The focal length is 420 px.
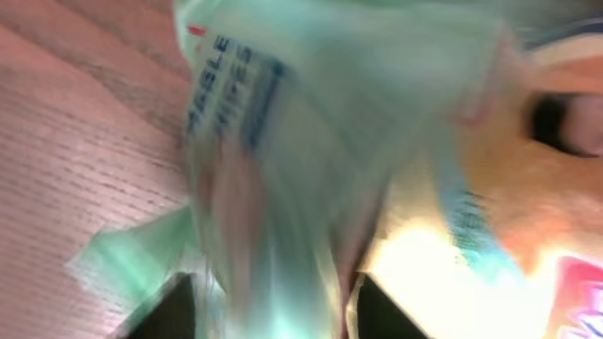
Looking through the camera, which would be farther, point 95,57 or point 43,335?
point 43,335

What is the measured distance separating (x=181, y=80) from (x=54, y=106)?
0.04 m

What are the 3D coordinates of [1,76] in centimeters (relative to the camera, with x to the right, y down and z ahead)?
(-9.3, -2.9, 12.2)

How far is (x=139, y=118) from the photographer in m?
0.13

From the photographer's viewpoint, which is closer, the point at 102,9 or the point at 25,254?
the point at 102,9

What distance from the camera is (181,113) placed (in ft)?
0.44

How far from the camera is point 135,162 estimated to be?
0.14 metres

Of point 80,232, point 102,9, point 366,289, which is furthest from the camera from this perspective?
point 80,232

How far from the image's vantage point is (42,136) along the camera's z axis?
0.426ft

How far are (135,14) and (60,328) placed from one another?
0.12 metres

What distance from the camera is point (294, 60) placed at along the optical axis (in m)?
0.10

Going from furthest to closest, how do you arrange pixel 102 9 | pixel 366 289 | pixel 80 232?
pixel 80 232
pixel 102 9
pixel 366 289

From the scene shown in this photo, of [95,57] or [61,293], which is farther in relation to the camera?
[61,293]

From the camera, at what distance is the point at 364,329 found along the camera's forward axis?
75 millimetres

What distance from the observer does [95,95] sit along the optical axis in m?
0.13

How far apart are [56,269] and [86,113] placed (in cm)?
6.0

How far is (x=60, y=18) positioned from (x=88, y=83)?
2.1 cm

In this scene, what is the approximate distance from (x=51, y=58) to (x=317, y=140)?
0.288 feet

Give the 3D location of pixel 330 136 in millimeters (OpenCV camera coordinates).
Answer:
(7, -8, 103)

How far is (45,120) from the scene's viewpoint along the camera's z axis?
0.13 meters

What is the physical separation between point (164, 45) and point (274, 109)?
4.8 cm

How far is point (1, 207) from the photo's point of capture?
0.445 feet

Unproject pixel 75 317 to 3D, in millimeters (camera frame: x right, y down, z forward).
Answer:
(-84, 55, 153)
